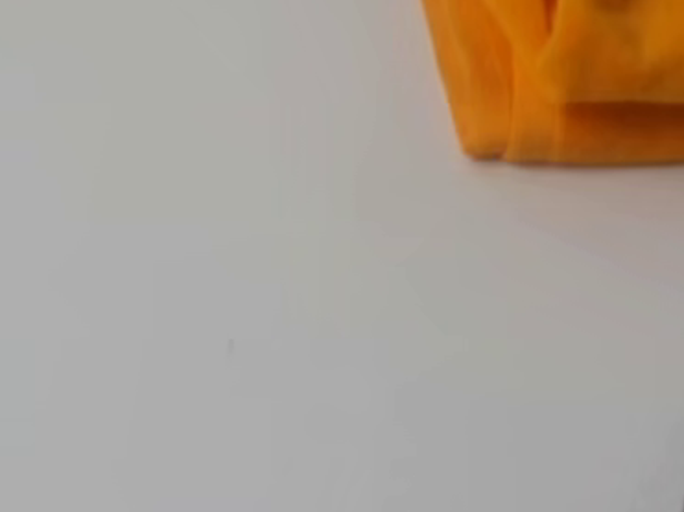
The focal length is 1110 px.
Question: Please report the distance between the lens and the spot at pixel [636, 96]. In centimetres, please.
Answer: 45.7 cm.

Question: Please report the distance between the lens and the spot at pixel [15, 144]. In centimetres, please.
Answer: 49.6 cm.

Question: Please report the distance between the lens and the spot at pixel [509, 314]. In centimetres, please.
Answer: 46.2 cm.

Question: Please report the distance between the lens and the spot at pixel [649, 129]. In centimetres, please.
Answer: 48.5 cm.

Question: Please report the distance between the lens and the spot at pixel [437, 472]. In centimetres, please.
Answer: 42.5 cm.

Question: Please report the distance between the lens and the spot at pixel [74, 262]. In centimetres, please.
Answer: 46.5 cm.

